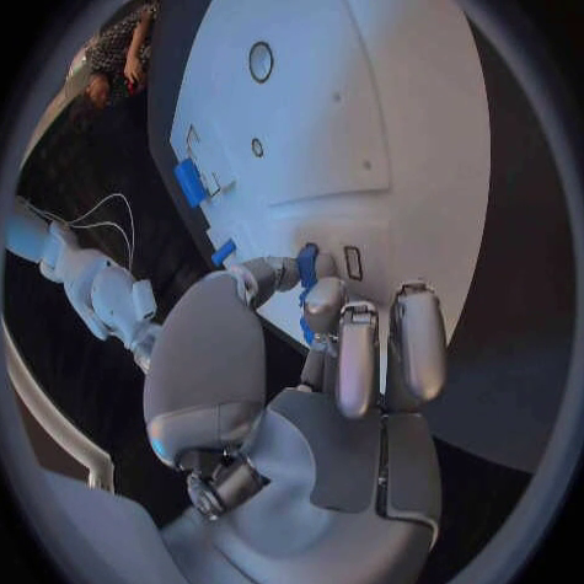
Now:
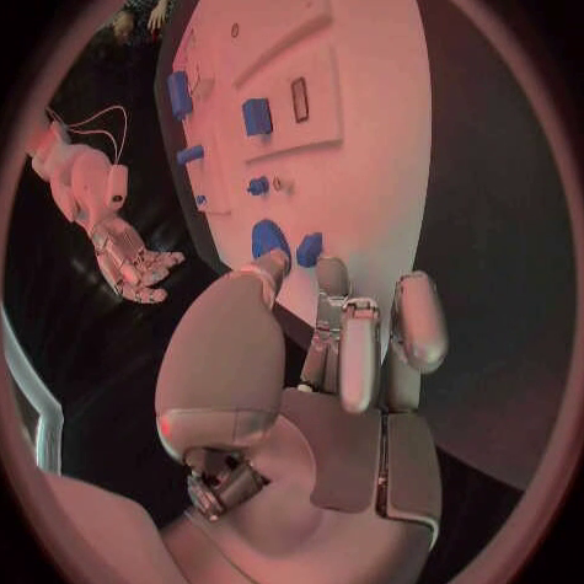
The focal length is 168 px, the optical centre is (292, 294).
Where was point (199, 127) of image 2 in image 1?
[223, 218]
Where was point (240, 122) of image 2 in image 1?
[279, 239]
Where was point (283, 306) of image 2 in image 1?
hidden
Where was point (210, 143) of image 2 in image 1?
[239, 239]
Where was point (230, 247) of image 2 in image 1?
[270, 317]
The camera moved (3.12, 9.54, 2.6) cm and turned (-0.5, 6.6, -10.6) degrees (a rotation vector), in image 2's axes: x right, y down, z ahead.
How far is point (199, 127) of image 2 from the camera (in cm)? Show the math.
Same point in image 1: (223, 218)
Lens distortion: too large to triangulate
Estimated depth ~ 18.5 cm
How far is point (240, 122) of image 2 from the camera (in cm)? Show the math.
Same point in image 1: (279, 239)
Lens distortion: too large to triangulate
Estimated depth ~ 13.4 cm
